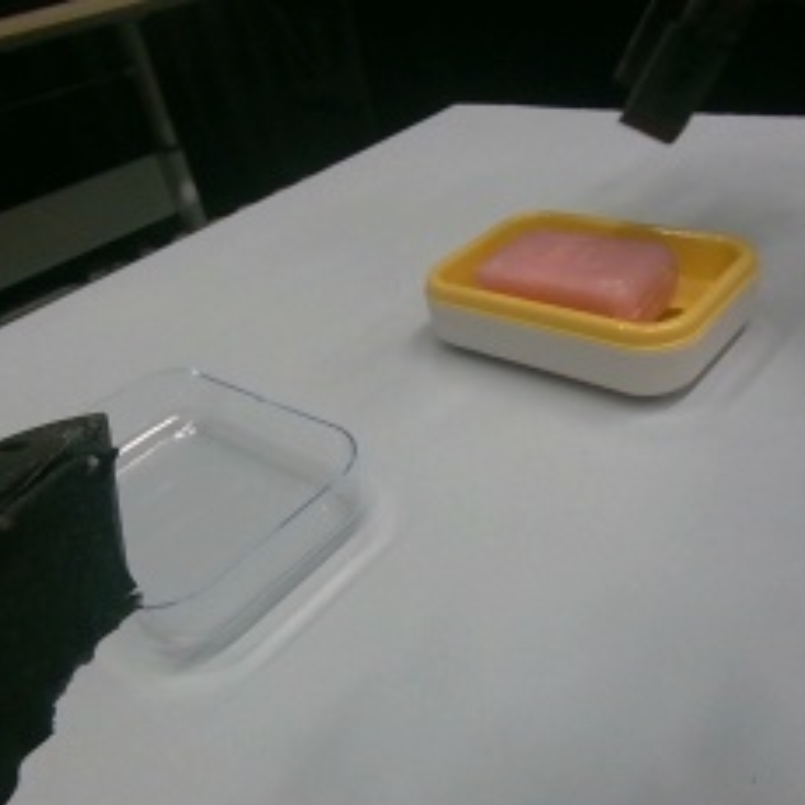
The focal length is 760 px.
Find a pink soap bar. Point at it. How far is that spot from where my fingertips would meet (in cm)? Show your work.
Where the fingertips would meet: at (488, 470), depth ≈ 11.4 cm
Pink soap bar: at (607, 274), depth ≈ 31.3 cm
Forward = object depth - fingertip depth = 31.3 - 11.4 = 19.9 cm
Right of the fingertips ≈ 6.6 cm
Down from the fingertips ≈ -6.8 cm
Distance = √(forward² + right² + down²) = √(19.9² + 6.6² + (-6.8)²) = 22.0 cm
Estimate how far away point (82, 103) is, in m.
1.764
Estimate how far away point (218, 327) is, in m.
0.431
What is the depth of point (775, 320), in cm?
33.9
